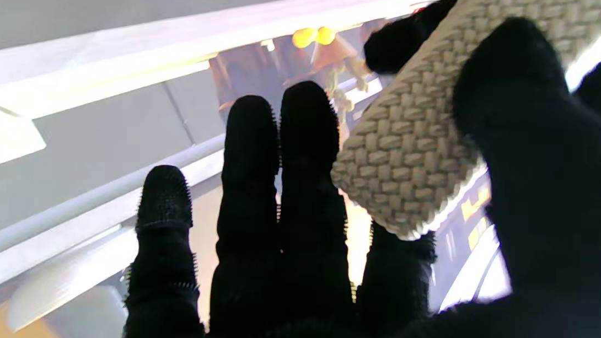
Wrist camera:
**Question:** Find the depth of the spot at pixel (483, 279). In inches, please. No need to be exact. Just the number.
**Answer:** 36

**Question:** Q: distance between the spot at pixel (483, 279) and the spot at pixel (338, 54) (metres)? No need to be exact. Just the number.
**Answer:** 0.81

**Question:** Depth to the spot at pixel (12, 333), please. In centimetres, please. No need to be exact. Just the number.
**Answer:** 28

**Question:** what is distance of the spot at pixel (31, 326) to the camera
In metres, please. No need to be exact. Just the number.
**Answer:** 0.29

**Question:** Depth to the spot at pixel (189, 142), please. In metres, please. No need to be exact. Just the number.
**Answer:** 0.38

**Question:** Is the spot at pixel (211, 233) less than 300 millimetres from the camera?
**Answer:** No

